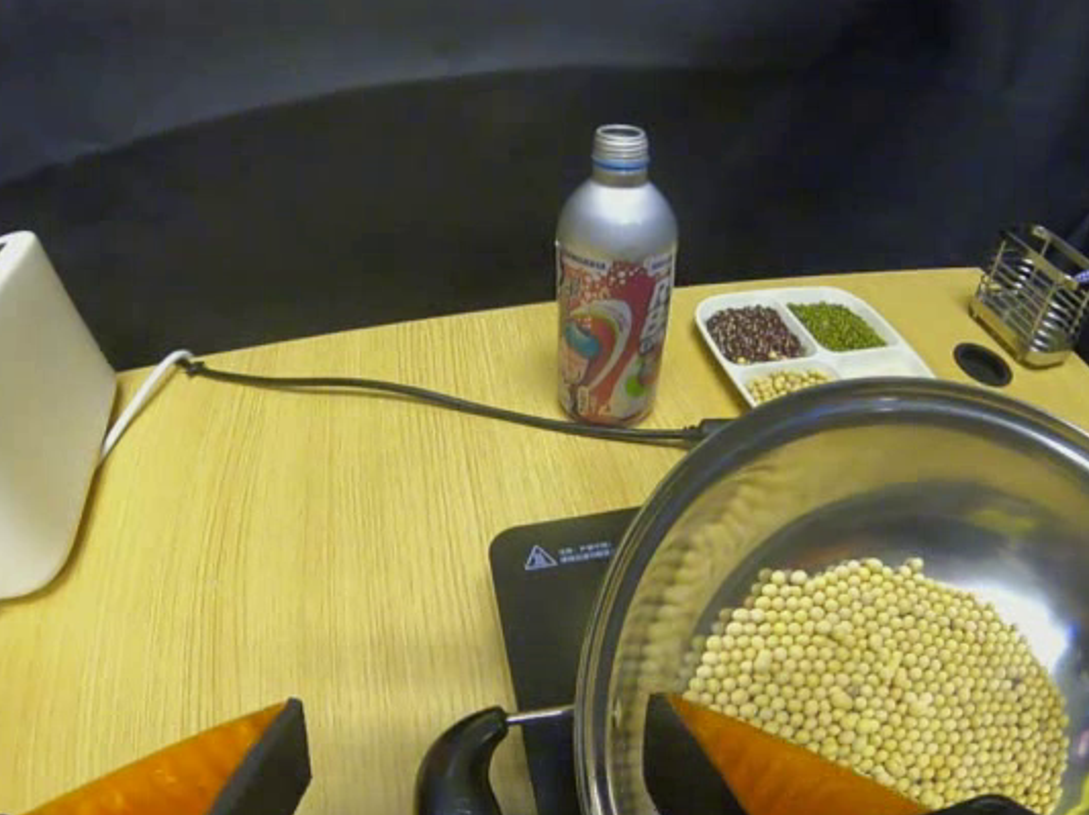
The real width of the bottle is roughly 2.3 inches.
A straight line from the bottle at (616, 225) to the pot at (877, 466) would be 6.6 inches long.
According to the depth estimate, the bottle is 11.2 inches from the camera.
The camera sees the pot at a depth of 8.4 inches.
